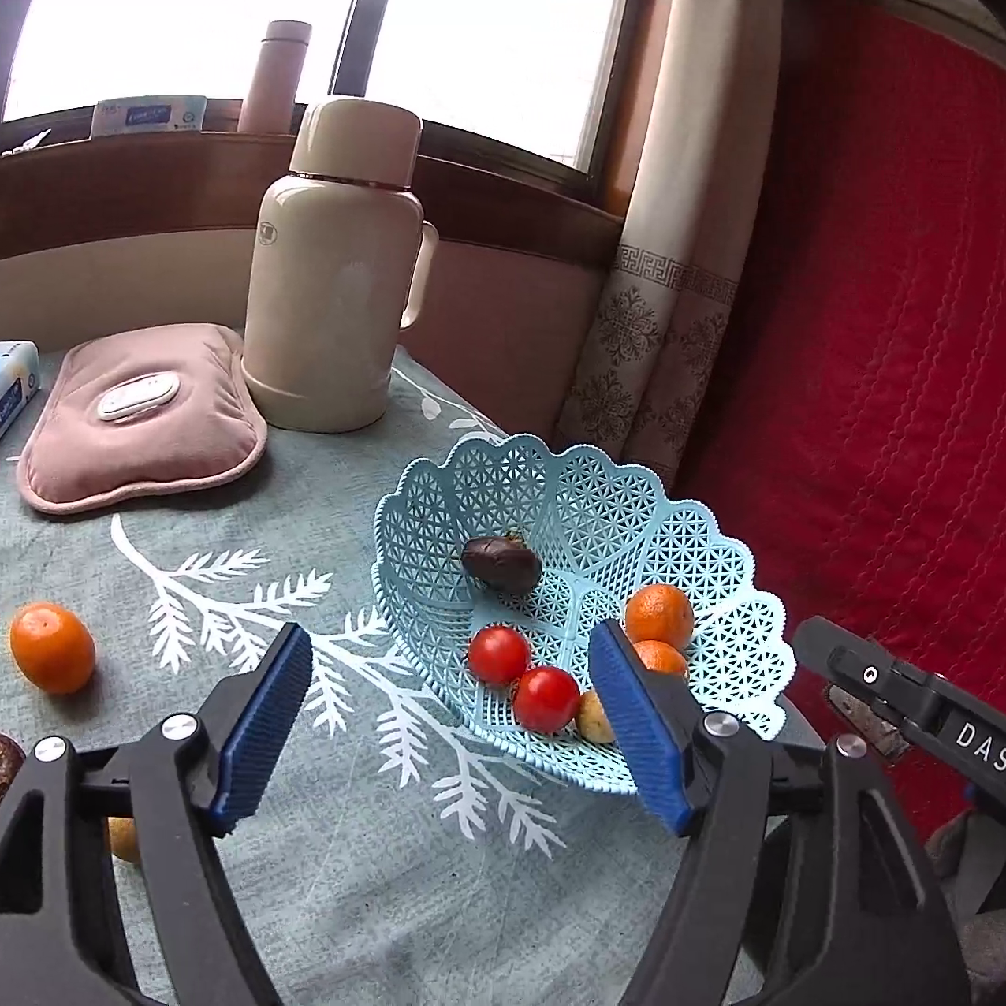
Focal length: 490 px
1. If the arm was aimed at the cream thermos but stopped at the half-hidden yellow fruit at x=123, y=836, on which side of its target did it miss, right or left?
Left
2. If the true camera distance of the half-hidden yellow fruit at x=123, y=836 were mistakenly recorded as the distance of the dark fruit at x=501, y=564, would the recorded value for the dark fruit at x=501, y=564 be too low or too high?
Too low
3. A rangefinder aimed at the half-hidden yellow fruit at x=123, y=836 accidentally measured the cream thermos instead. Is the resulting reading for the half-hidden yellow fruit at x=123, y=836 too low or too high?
Too high
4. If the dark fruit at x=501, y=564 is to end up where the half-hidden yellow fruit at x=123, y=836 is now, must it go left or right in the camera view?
Left
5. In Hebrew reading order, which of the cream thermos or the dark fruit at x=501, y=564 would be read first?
The dark fruit
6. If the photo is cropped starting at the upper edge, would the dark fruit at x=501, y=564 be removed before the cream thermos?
No
